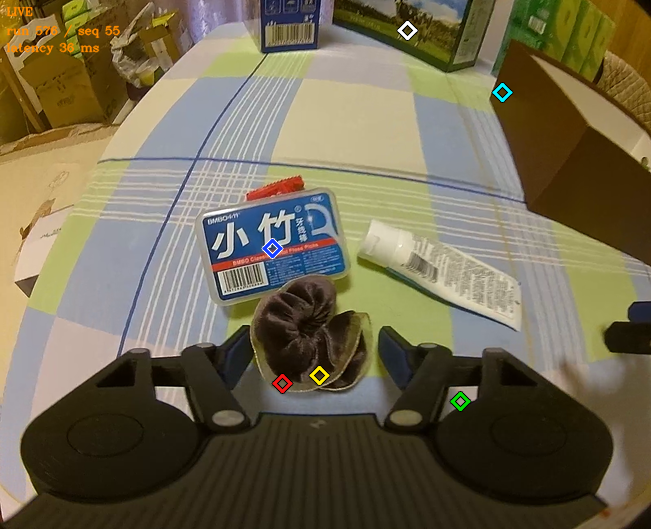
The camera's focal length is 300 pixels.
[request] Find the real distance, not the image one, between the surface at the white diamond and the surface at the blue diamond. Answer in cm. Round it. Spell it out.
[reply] forty-eight centimetres
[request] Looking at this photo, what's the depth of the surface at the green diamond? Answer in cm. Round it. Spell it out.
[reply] sixteen centimetres
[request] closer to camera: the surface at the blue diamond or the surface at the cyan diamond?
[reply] the surface at the blue diamond
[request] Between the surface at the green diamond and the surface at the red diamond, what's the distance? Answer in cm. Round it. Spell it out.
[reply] eleven centimetres
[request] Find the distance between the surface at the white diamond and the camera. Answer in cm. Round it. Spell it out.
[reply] forty centimetres
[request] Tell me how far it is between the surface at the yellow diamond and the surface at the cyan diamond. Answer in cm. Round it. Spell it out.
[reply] forty-four centimetres
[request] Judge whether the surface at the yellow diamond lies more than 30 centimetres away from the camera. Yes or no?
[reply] no
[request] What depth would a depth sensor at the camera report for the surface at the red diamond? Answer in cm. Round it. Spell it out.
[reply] fourteen centimetres
